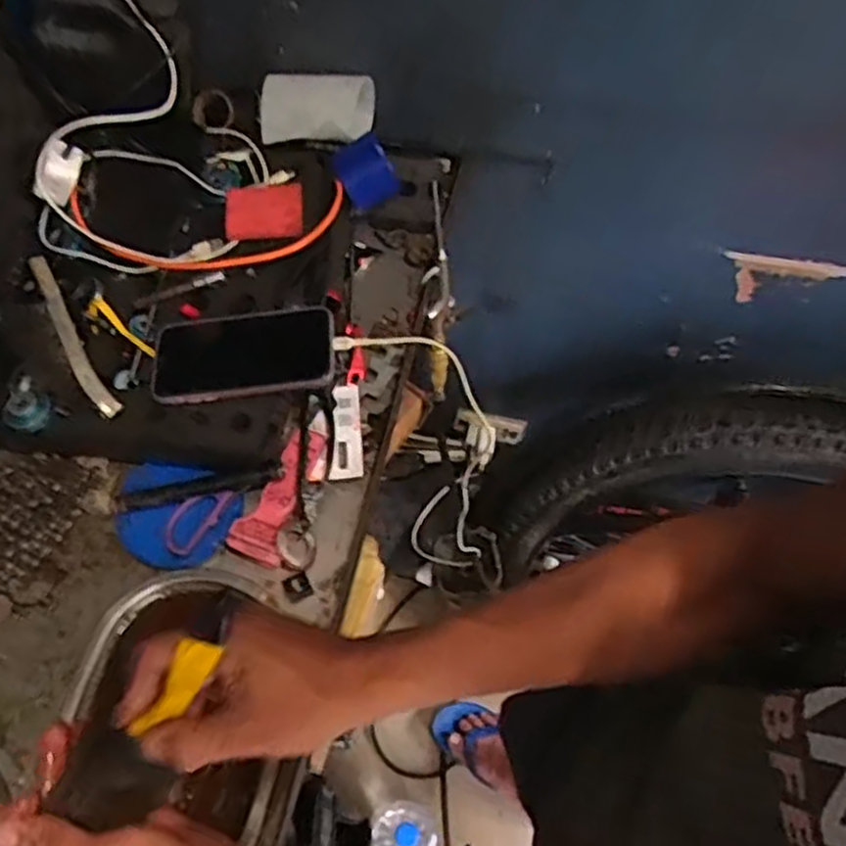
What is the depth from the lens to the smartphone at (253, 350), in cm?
64.8
